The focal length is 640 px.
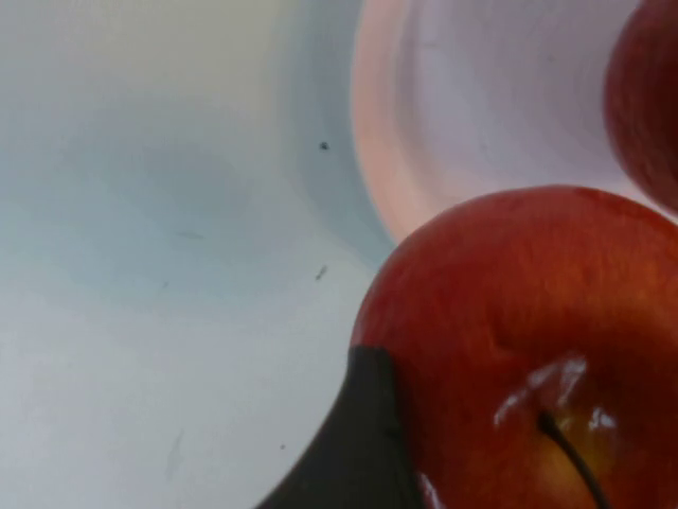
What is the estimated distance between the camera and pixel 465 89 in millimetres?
240

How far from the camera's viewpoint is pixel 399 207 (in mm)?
248

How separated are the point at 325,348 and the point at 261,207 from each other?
6.7 cm

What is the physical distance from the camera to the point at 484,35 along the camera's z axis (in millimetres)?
234

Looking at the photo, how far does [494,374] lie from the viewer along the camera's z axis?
100 millimetres

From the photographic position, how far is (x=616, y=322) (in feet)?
0.326

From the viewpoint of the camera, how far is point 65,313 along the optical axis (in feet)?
0.995

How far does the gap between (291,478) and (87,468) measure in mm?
294

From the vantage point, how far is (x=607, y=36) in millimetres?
226

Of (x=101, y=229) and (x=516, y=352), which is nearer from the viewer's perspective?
(x=516, y=352)

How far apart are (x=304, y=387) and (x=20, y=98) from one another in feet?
0.579

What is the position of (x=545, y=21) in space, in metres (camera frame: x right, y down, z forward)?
(0.074, -0.087, 0.229)

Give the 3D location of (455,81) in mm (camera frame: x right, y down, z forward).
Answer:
(44, -70, 240)

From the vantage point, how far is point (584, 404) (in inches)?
4.12

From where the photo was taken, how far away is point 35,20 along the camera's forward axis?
27.2 cm

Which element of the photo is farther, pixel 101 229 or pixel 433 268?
pixel 101 229

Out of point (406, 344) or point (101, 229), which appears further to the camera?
point (101, 229)

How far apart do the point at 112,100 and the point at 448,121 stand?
0.460ft

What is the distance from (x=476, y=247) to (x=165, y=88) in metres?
0.199

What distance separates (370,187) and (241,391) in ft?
0.373

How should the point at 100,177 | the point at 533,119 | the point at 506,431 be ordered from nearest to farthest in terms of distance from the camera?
the point at 506,431
the point at 533,119
the point at 100,177

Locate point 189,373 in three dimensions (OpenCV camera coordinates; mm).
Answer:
(-68, 49, 298)

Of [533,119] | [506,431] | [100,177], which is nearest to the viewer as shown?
[506,431]
